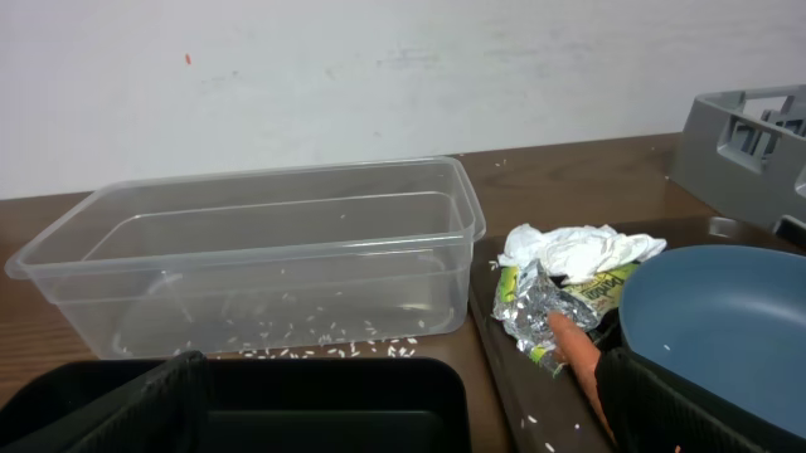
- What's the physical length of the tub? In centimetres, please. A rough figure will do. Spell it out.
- Thirty centimetres
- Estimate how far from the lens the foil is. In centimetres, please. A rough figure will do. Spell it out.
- Thirty-one centimetres
